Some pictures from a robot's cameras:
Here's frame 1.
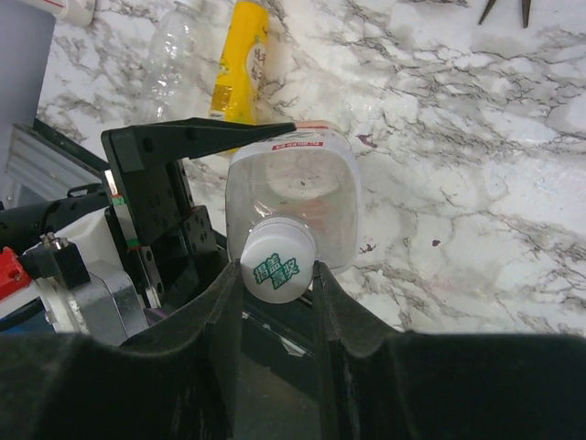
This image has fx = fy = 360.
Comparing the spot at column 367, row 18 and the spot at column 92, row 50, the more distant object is the spot at column 92, row 50.
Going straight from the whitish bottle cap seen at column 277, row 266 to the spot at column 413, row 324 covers 368 millimeters.
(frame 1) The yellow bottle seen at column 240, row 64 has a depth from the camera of 398 millimeters.
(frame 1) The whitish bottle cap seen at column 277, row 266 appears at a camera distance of 141 millimeters.
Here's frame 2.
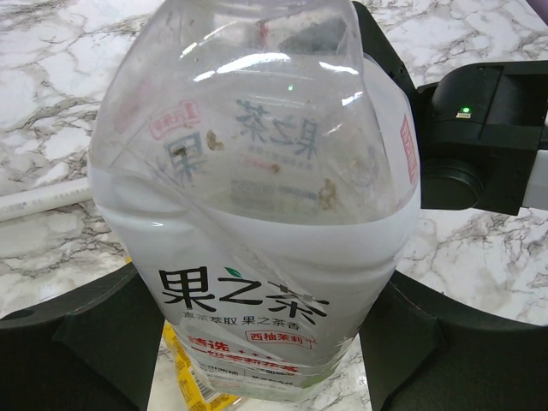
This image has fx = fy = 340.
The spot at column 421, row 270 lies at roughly 416 millimeters from the camera.
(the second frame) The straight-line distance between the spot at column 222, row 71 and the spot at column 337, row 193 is 37 millimeters.
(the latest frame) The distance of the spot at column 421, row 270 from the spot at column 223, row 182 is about 402 millimeters.
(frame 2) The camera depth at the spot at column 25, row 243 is 366 millimeters.
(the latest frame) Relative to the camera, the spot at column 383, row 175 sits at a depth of 75 millimeters.
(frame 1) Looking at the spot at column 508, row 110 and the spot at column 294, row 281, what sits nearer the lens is the spot at column 294, row 281.
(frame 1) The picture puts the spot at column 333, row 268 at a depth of 198 millimeters.
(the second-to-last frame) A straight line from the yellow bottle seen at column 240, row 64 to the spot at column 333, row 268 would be 295 millimeters long.
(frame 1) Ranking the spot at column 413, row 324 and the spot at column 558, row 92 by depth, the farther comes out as the spot at column 413, row 324.
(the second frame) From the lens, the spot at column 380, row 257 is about 78 millimeters away.
